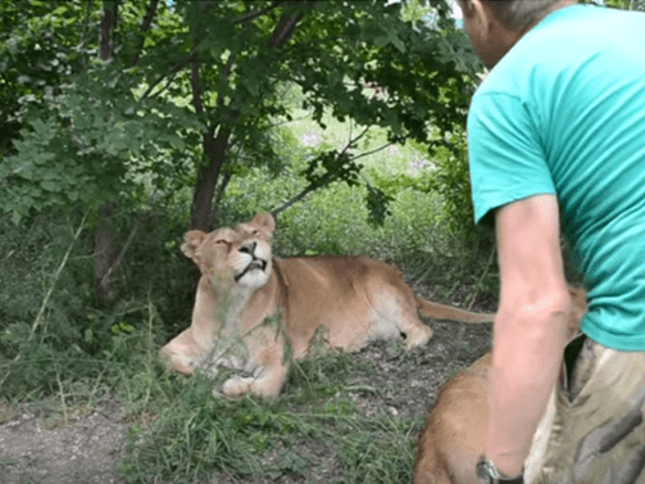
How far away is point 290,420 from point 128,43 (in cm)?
176

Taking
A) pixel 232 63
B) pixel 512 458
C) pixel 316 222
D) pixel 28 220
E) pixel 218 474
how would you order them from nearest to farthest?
pixel 512 458
pixel 218 474
pixel 232 63
pixel 28 220
pixel 316 222

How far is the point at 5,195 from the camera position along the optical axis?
13.4 ft

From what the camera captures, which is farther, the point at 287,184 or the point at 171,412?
the point at 287,184

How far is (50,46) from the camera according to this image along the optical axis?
515 cm

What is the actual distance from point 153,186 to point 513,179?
5.25m

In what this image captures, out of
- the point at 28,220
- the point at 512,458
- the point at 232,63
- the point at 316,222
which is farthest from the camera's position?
the point at 316,222

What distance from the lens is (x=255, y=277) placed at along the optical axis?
4845 millimetres

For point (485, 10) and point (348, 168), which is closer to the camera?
point (485, 10)

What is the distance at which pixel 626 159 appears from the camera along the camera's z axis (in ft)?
6.36

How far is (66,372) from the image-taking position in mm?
4756

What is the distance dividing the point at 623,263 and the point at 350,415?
2.68 m

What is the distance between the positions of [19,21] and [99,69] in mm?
1404

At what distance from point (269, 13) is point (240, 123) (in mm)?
581

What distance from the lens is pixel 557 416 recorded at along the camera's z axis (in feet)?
6.97

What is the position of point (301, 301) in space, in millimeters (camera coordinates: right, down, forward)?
(-109, 315, 5393)

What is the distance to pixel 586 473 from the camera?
213cm

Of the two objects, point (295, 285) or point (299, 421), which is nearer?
point (299, 421)

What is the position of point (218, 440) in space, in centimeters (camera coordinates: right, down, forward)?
(-43, 82, 417)

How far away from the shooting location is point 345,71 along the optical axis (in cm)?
448

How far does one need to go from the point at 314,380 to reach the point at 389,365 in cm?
53

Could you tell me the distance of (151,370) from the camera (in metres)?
4.67

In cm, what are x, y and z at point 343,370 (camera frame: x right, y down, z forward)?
(10, 65, 514)
